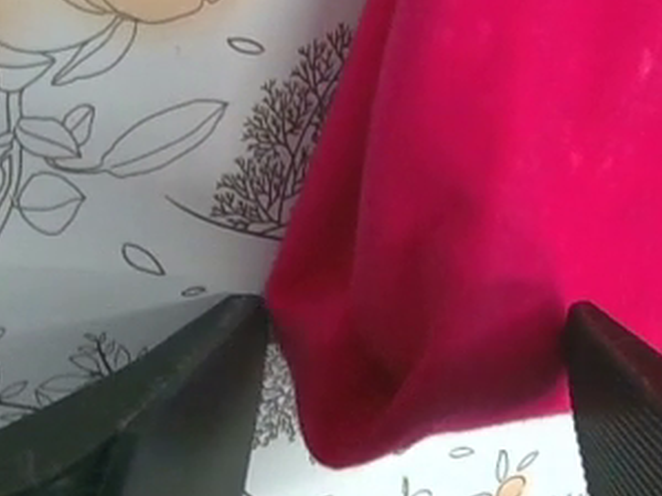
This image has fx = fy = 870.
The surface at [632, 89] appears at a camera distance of 0.151 m.
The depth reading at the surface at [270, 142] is 0.141 m.
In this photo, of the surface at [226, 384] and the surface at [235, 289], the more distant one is the surface at [235, 289].
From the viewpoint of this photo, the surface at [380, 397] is 0.140 m away.
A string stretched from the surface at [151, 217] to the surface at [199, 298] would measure 0.018 m.
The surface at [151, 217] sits 0.137 m from the camera.
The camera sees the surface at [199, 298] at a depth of 0.148 m.
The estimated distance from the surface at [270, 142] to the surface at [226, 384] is 0.040 m.
